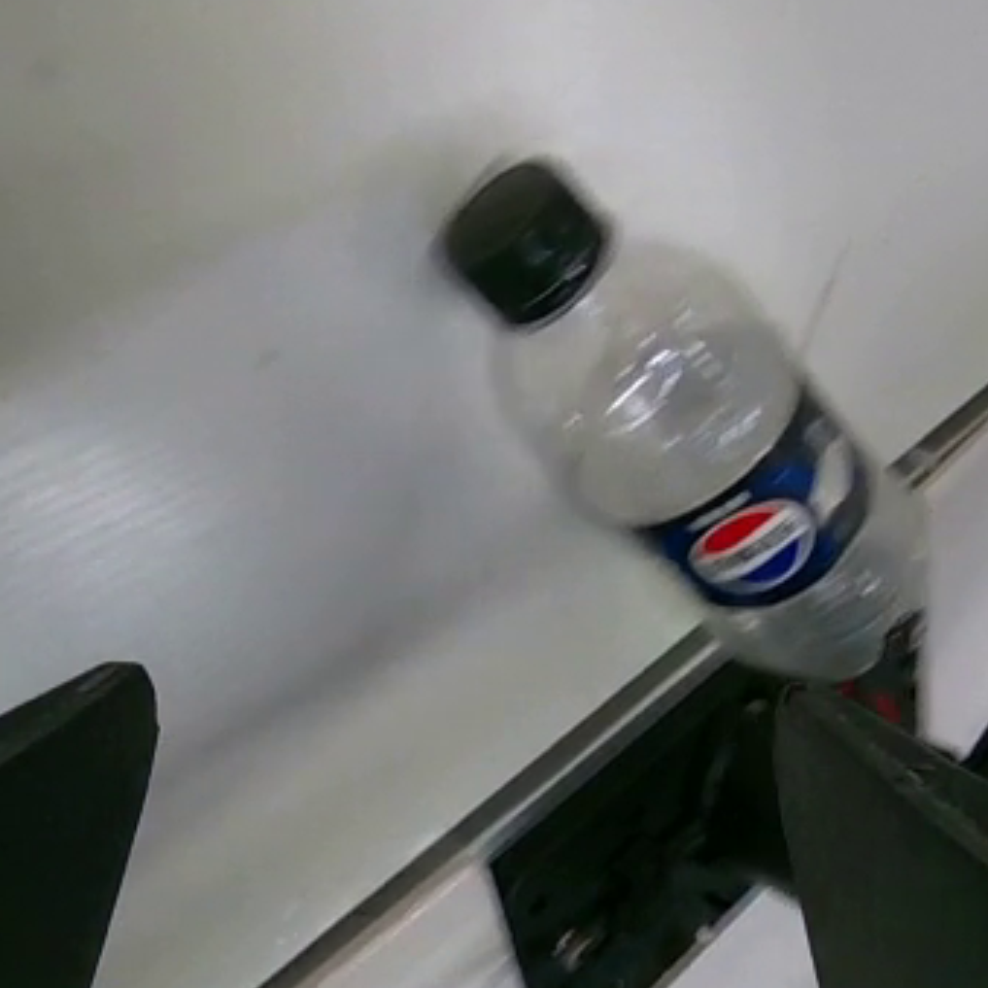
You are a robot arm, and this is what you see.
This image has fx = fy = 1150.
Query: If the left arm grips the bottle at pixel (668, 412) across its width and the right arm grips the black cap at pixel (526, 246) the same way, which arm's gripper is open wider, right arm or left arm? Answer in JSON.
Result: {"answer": "left arm"}
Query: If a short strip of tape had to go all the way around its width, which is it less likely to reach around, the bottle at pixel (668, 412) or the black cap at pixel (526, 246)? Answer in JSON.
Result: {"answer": "the bottle"}
